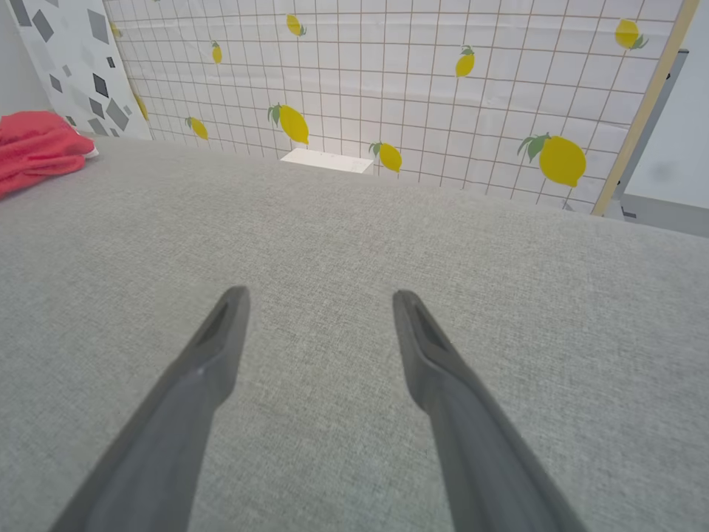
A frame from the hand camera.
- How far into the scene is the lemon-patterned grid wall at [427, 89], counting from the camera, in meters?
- 0.729 m.
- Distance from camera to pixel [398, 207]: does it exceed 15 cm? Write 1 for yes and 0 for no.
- 1
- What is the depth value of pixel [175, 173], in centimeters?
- It's roughly 34.2 cm from the lens.
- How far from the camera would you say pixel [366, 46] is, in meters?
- It's 0.722 m away.
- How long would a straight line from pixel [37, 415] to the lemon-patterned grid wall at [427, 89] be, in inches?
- They're about 30.2 in apart.
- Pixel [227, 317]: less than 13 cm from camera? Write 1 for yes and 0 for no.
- 1
